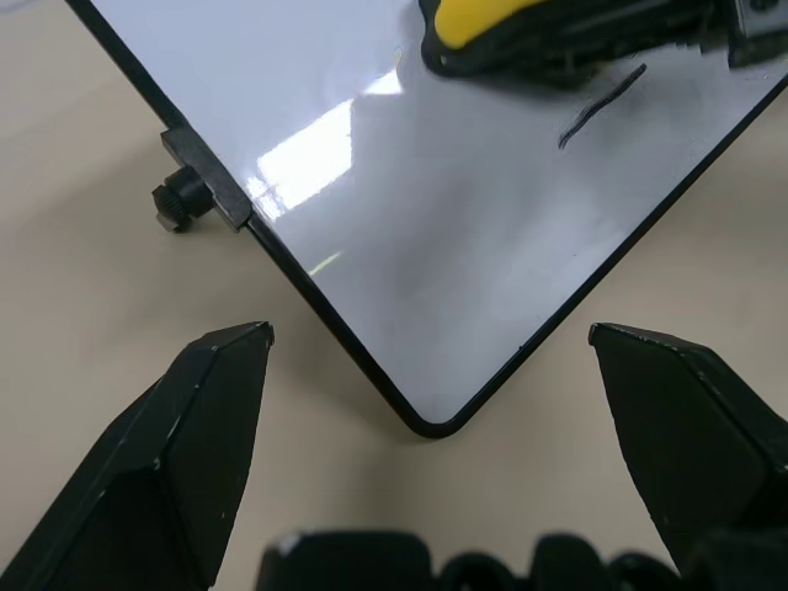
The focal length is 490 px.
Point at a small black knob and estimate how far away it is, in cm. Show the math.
Pixel: (185, 197)
Opposite edges: (164, 181), (196, 217)
Apparent span = sqrt((196 - 164)^2 + (217 - 181)^2) = 48 px
Real span: about 1.2 cm
Depth = focal length * real span / apparent span = 490 * 1.2 / 48 = 12.2 cm
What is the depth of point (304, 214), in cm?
14.6
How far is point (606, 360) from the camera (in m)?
0.101
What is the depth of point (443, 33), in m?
0.149
